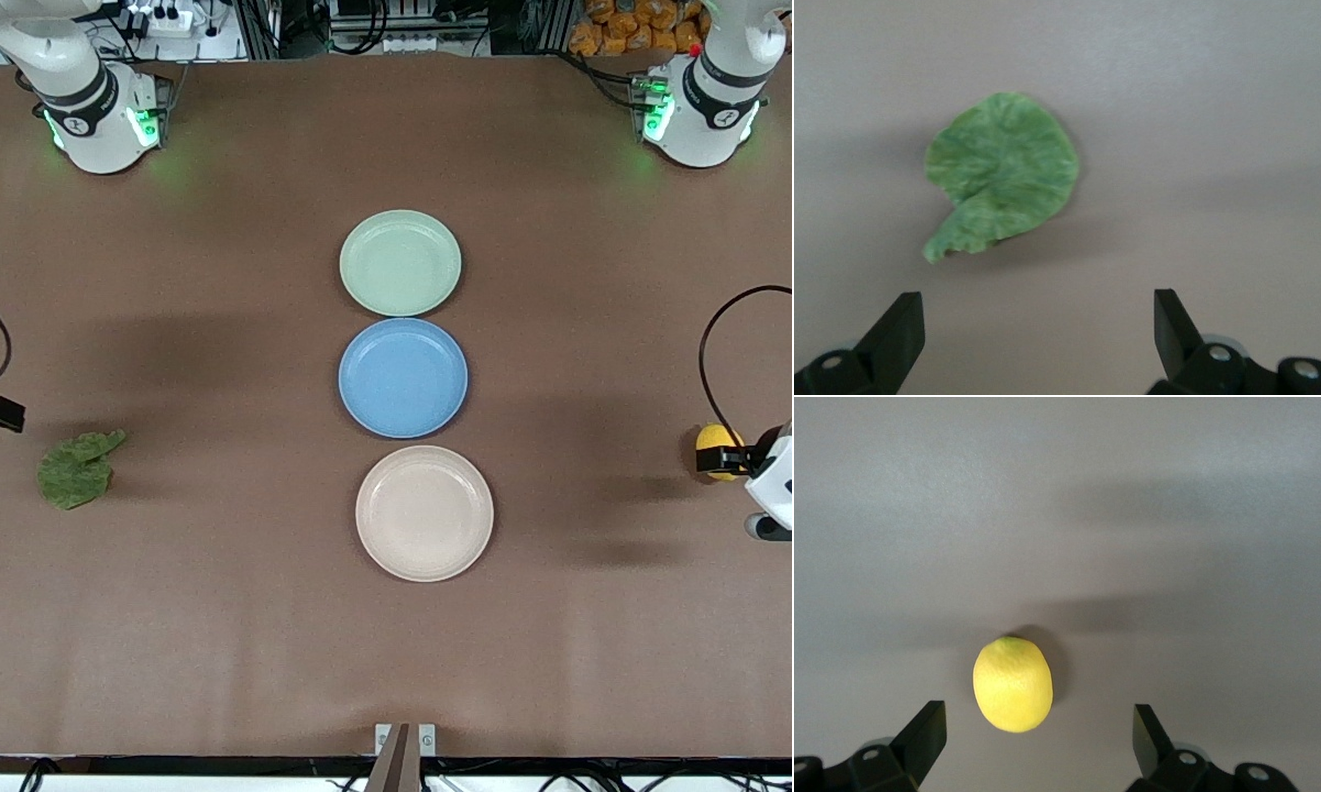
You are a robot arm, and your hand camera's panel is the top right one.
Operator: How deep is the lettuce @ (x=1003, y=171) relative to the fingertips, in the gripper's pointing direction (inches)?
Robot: around 5.4 in
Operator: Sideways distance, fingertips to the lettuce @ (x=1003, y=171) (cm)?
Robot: left: 3.4 cm
